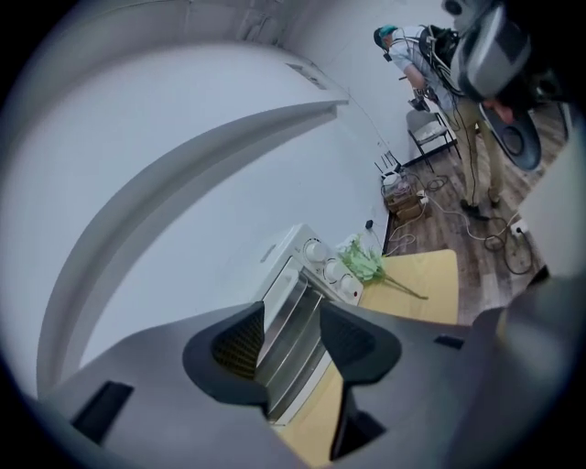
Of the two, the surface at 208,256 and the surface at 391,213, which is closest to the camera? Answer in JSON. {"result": "surface at 208,256"}
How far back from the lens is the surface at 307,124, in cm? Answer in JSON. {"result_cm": 107.0}
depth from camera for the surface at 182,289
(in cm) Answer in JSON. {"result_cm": 42.4}
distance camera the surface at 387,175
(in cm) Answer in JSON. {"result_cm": 148.3}
